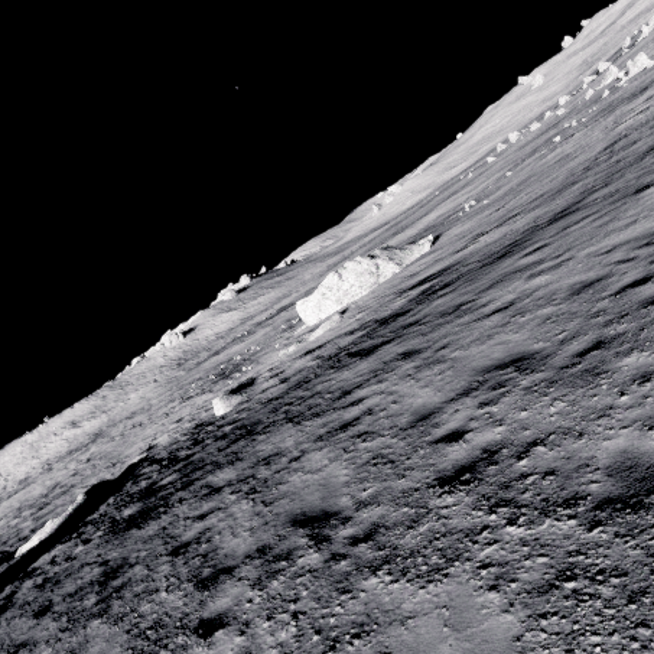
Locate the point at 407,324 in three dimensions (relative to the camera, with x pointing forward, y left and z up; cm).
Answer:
(1493, -258, 5)

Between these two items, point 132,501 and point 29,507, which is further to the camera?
point 29,507

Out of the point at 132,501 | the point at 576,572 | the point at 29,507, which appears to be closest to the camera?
the point at 576,572

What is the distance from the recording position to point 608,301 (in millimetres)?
7821

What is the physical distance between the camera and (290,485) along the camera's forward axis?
8.47 meters

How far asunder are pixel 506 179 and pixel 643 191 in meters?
25.4

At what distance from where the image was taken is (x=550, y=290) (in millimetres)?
9860

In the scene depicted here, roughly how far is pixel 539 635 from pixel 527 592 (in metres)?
0.40

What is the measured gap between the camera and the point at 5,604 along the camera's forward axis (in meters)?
12.0

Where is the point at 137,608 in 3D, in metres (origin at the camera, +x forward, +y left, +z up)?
(7.32, 3.11, -4.63)

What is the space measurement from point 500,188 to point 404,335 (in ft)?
82.5

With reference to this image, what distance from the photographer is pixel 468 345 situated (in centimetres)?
977

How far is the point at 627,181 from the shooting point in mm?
14288

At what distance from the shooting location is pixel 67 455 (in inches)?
2151

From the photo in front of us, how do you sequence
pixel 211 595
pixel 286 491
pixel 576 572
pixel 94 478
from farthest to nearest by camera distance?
pixel 94 478 → pixel 286 491 → pixel 211 595 → pixel 576 572

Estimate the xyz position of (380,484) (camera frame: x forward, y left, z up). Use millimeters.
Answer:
(6647, -770, -2304)

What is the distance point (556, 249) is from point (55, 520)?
21.5m

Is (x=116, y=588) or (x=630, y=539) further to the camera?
(x=116, y=588)

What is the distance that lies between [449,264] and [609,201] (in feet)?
24.0

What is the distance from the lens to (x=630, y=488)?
13.3ft

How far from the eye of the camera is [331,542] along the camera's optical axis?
5.95 m

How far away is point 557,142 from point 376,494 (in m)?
36.9

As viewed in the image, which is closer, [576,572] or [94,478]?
[576,572]
